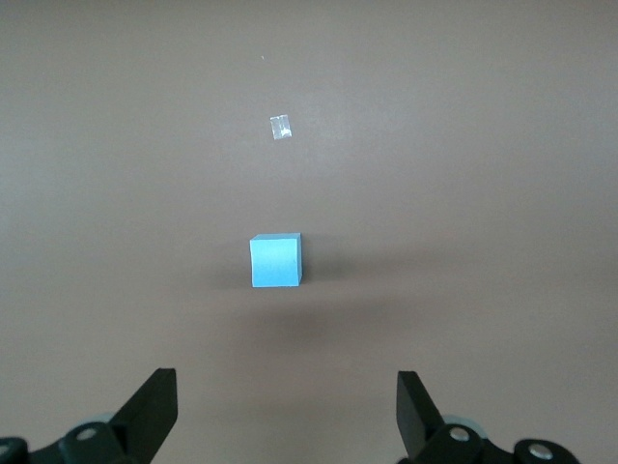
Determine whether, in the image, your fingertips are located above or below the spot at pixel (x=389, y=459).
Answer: above
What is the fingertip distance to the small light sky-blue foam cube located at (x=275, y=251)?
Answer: roughly 304 millimeters
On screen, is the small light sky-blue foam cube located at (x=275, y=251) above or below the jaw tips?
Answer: above
